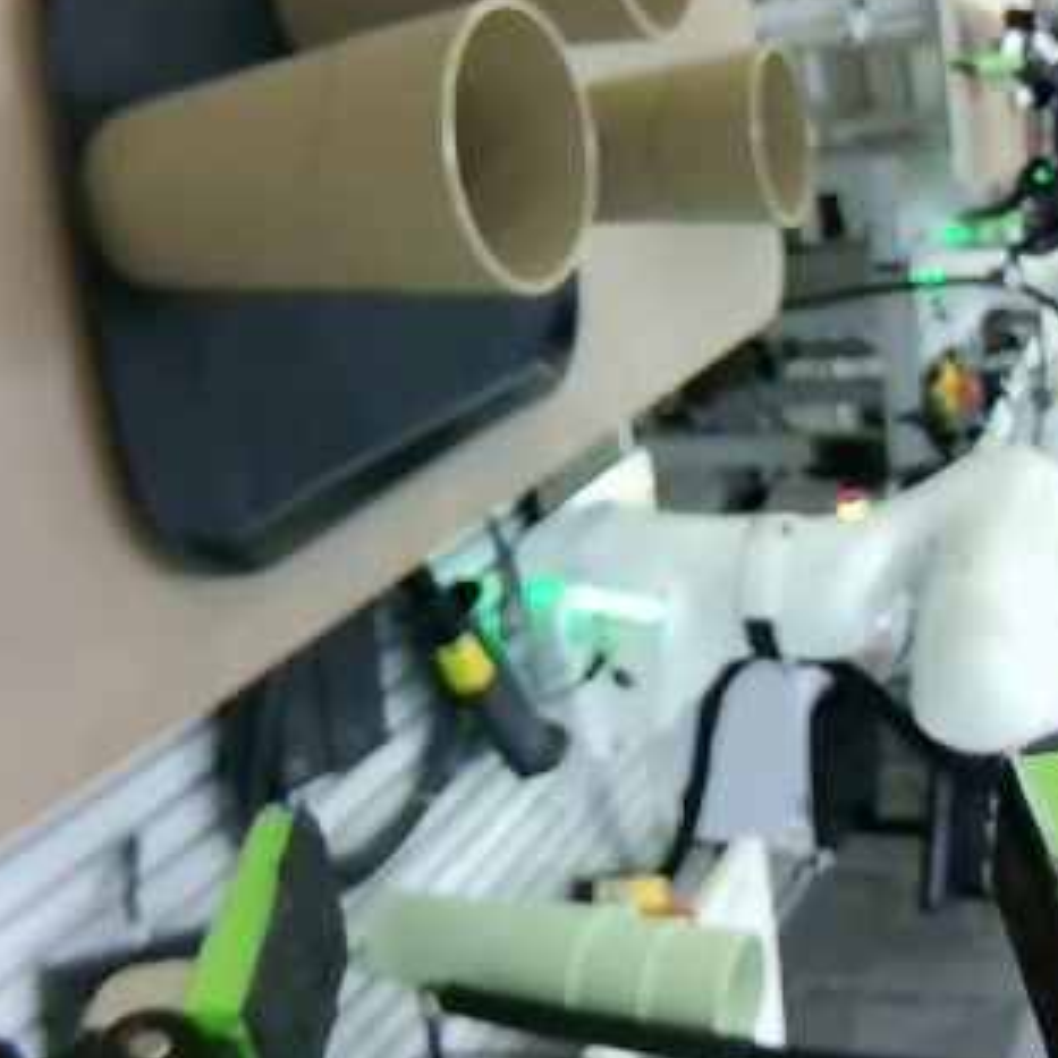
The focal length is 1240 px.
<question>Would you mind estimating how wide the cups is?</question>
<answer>7.5cm.</answer>
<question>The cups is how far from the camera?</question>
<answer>32.7cm.</answer>
